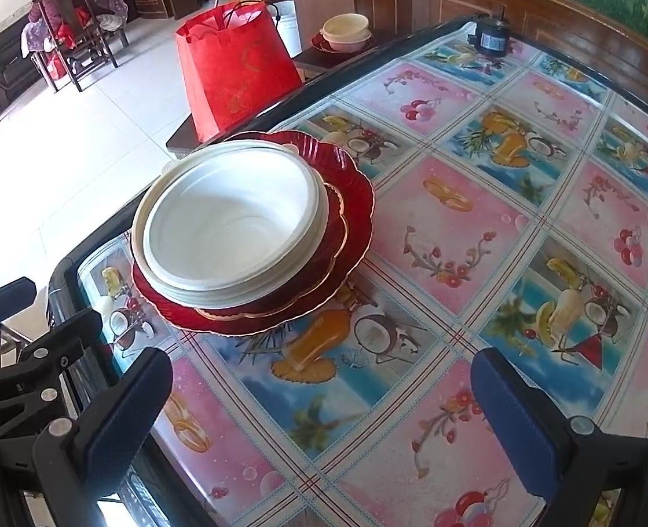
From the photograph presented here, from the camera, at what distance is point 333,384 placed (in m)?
0.242

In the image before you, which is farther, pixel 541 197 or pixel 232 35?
pixel 232 35

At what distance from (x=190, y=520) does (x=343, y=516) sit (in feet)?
0.348

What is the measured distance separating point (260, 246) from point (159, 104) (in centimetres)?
203.0

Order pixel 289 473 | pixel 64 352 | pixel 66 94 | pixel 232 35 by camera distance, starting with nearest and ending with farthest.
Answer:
1. pixel 64 352
2. pixel 289 473
3. pixel 232 35
4. pixel 66 94

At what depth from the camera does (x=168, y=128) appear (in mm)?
1658

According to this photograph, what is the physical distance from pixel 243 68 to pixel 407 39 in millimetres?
316

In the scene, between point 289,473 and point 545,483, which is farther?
point 289,473

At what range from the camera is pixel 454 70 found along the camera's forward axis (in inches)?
17.15

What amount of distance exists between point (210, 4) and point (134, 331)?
3885 mm

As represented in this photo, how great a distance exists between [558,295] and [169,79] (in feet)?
8.050

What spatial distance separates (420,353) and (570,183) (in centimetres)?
25.6

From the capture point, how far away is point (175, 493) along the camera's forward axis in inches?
7.88

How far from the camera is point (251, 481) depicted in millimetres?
205

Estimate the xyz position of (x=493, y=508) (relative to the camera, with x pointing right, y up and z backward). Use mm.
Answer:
(114, -167, -180)

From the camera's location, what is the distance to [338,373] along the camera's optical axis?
24.6 centimetres

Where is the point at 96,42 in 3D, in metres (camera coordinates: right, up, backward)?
(-1.946, 1.849, -2.144)

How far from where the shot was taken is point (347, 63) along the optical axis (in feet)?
1.539

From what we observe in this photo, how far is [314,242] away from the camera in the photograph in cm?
22.8

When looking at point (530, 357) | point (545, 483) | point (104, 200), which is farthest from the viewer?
point (104, 200)

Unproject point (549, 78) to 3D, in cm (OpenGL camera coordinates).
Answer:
(35.4, 28.3, -42.1)

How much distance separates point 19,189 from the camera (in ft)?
5.330

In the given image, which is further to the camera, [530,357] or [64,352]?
[530,357]
